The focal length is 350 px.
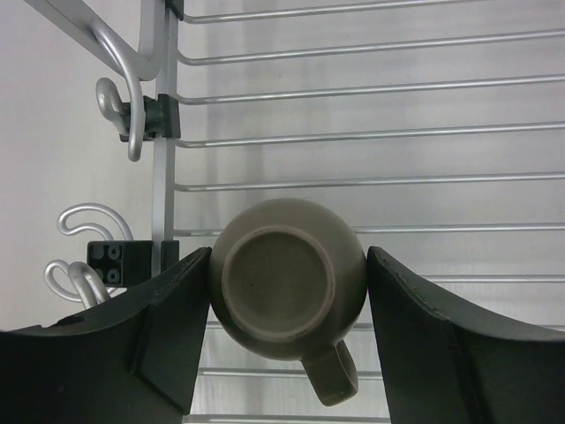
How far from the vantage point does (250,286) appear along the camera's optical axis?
0.12m

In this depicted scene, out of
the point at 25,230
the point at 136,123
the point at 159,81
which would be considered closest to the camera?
the point at 136,123

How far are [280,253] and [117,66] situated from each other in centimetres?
8.3

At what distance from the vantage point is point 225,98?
0.752ft

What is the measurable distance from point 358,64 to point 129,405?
216 millimetres

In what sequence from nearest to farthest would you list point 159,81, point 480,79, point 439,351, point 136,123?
point 439,351, point 136,123, point 159,81, point 480,79

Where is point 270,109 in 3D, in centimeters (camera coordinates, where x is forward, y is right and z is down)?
(22.6, -1.1, -6.7)

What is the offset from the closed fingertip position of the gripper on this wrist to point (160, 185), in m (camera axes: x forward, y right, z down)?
(0.011, -0.060, -0.032)

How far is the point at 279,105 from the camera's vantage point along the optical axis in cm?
22.6

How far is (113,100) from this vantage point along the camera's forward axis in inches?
4.52

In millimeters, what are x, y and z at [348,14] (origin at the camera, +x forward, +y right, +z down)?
(225, 40, -130)

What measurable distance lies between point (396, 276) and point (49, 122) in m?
0.26

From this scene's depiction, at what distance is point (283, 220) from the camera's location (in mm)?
122

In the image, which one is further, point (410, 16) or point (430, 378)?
point (410, 16)

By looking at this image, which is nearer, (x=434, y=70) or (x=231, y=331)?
(x=231, y=331)

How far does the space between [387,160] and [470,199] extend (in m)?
0.05

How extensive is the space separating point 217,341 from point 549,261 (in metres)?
0.20

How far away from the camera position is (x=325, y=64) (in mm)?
224

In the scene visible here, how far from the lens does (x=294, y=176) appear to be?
0.723 feet

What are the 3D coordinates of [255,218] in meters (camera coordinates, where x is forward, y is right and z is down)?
(0.125, -0.011, 0.002)

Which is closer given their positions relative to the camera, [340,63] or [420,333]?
[420,333]

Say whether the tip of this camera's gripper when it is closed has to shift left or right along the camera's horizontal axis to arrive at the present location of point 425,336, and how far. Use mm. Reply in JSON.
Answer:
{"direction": "right", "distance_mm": 32}

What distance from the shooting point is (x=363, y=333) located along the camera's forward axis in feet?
0.68

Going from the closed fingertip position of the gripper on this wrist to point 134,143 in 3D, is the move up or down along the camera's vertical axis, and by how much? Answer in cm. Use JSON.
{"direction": "up", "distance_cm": 4.2}

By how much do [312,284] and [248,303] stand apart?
0.075 feet

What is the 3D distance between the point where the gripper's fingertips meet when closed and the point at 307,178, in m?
0.08

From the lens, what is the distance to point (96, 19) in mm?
111
